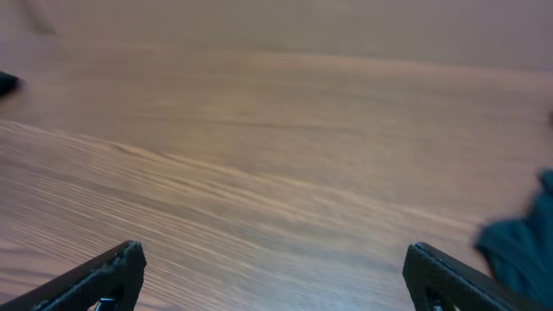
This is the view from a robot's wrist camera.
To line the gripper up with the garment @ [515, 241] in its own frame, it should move 0.214m right and 0.102m down.
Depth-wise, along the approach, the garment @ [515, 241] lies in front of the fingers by 0.122m.
